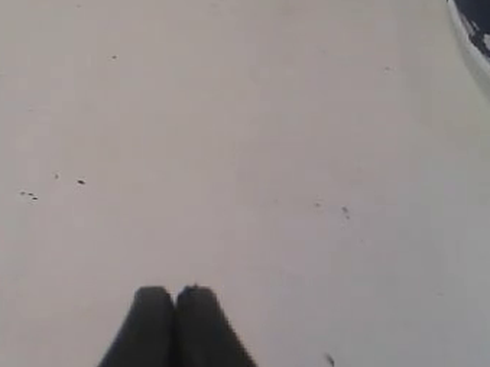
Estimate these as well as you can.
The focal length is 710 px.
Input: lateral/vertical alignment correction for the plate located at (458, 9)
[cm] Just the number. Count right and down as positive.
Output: (17.6, 0.0)
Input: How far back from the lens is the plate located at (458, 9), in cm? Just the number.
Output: 43.1
